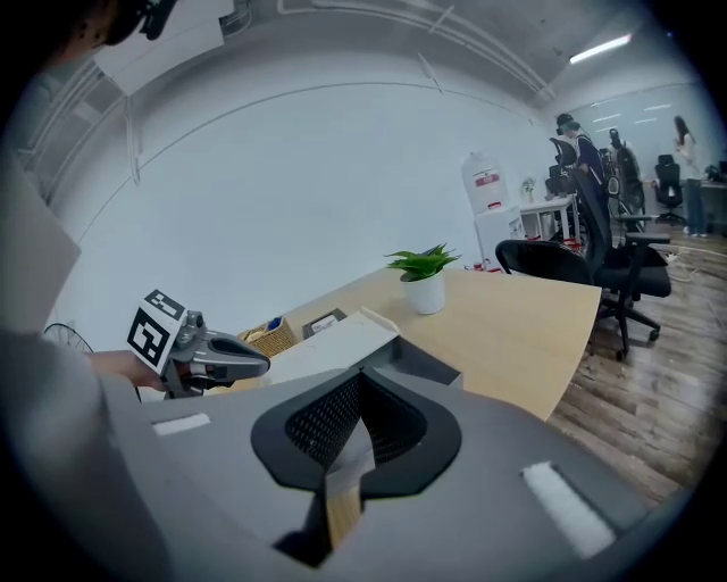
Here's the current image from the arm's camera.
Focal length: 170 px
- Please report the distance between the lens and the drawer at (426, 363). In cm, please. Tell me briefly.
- 21.6 centimeters, roughly.
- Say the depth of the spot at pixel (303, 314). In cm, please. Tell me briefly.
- I'd say 79.2 centimeters.
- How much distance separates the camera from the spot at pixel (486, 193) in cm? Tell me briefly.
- Maybe 108.4 centimeters.
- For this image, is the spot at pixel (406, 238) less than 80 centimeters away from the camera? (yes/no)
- No.
